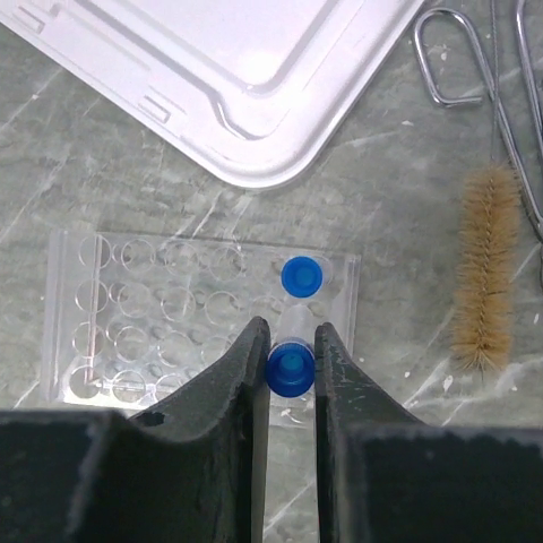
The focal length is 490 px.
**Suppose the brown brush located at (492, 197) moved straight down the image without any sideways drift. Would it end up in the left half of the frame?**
No.

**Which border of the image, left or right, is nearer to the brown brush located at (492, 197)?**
Right.

